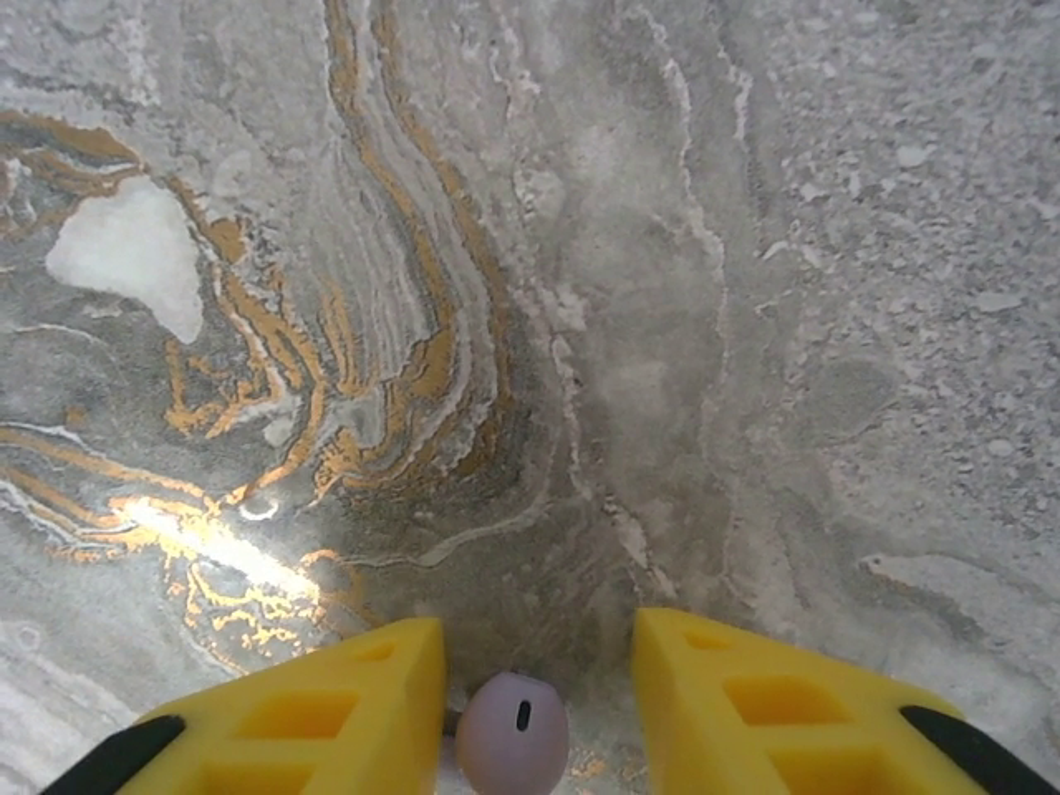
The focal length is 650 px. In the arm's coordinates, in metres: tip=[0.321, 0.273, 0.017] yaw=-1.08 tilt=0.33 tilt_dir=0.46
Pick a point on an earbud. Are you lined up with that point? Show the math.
Earbud: pixel (514, 744)
Spot straight below the gripper: (539, 641)
Offset right in the picture ~ -0.004 m
Offset up in the picture ~ -0.012 m
Picture right, in the arm's axes = (cos(yaw), sin(yaw)) = (cos(-1.08), sin(-1.08)) = (0.471, -0.882)
Picture up, in the arm's axes = (-sin(yaw), cos(yaw)) = (0.882, 0.471)
Move = offset right * picture right + offset up * picture up = -0.004 * (0.471, -0.882) + (-0.012) * (0.882, 0.471) = (-0.012, -0.002) m
Target = tip + move = (0.321, 0.273) + (-0.012, -0.002) = (0.309, 0.271) m
Length of the move = sqrt((-0.012)**2 + (-0.002)**2) = 0.012 m
Lined up (within 0.02 m)? 0.012 < 0.02, so yes
